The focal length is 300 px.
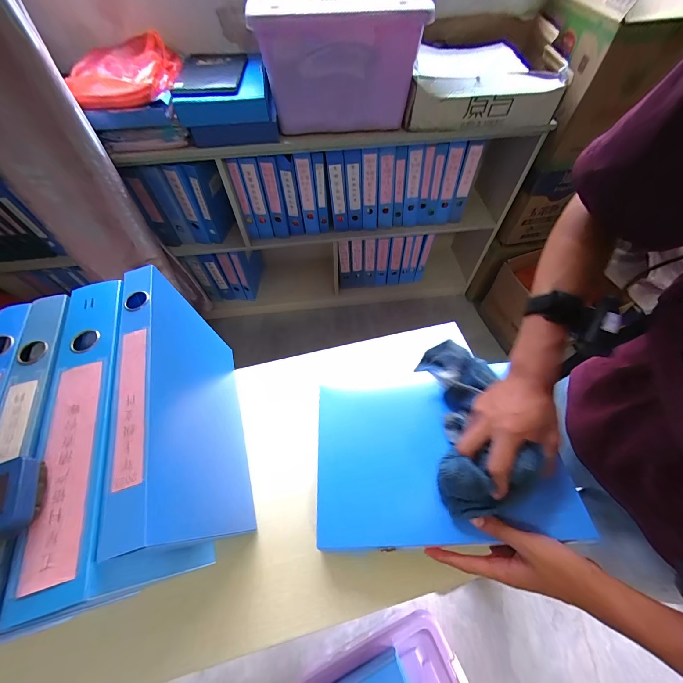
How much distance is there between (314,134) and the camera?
87.3 centimetres

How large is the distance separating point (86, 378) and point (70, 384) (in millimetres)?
15

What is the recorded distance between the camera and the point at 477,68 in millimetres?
800

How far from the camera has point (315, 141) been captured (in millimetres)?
900

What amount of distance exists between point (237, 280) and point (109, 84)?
2.396ft

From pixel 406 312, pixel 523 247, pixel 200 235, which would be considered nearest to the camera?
pixel 200 235

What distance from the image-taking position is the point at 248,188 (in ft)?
3.312

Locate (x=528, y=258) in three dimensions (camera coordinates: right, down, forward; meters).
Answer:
(0.781, -0.346, 1.240)

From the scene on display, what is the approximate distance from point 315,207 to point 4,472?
1.084 meters

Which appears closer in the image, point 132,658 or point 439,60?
point 132,658

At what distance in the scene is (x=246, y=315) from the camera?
155.8 centimetres

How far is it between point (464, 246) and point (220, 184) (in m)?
1.131

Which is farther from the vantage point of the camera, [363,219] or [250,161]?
[363,219]

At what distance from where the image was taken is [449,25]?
2.939 feet

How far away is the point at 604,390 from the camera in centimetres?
40.9

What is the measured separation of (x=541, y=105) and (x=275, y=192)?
2.730ft

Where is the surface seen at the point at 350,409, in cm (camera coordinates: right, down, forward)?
(1.4, 11.5, 49.8)

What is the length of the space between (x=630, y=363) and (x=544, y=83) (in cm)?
86.0

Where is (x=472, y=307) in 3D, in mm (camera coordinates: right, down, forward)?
(720, -189, 1626)

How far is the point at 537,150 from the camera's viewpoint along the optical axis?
0.971 meters

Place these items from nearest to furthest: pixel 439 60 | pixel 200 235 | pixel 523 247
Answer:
pixel 439 60
pixel 200 235
pixel 523 247

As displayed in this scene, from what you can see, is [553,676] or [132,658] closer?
[132,658]

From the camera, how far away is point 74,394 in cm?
28.9
